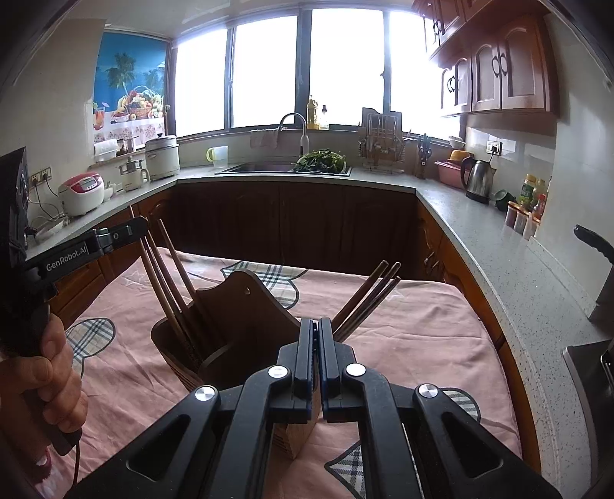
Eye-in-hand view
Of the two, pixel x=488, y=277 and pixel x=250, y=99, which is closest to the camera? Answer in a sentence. Pretty sure it's pixel x=488, y=277.
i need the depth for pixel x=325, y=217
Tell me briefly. 1.25 metres.
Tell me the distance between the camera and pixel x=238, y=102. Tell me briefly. 1.66 metres.
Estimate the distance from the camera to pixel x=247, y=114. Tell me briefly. Close to 1.71 metres.
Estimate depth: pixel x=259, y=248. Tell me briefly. Looks like 1.44 metres.
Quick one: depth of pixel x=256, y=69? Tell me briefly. About 1.47 metres.
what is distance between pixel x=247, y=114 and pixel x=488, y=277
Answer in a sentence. They're about 2.08 metres apart.
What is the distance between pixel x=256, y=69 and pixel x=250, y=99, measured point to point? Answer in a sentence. I get 0.30 metres.
